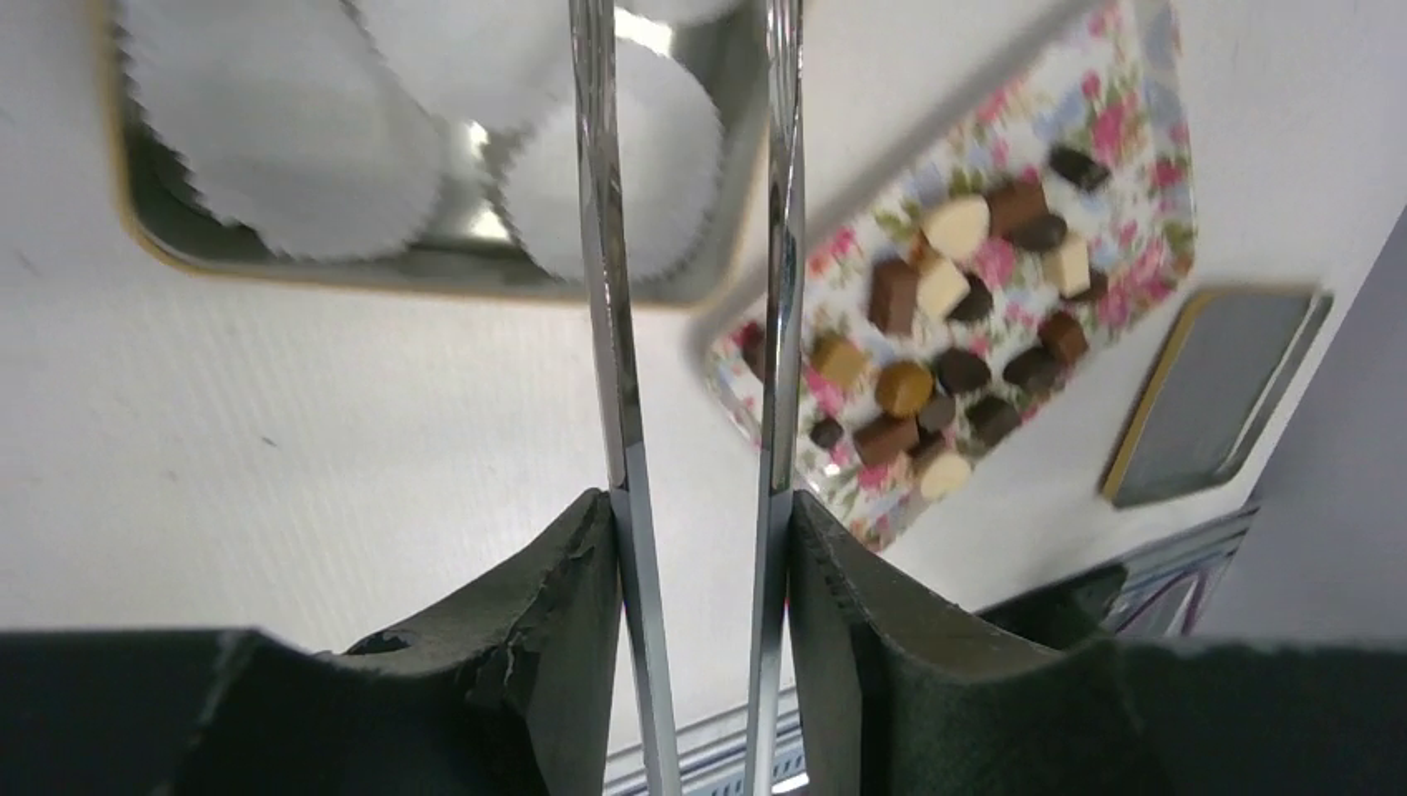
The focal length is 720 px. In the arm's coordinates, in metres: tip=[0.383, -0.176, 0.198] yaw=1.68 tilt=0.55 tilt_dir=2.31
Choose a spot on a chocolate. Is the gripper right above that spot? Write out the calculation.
Chocolate: at (959, 368)
Spot straight below the gripper: (529, 261)
Gap right in the picture ≈ 0.233 m
Gap up in the picture ≈ -0.105 m
Picture right, in the arm's axes = (cos(yaw), sin(yaw)) = (cos(1.68), sin(1.68)) = (-0.109, 0.994)
Picture up, in the arm's axes = (-sin(yaw), cos(yaw)) = (-0.994, -0.109)
Move = gap right × picture right + gap up × picture up = 0.233 × (-0.109, 0.994) + (-0.105) × (-0.994, -0.109) = (0.079, 0.243) m
Target = tip + move = (0.383, -0.176) + (0.079, 0.243) = (0.462, 0.067) m
Distance to move = √(0.079² + 0.243²) = 0.256 m
Lined up (within 0.02 m)? 0.256 ≥ 0.02, so no
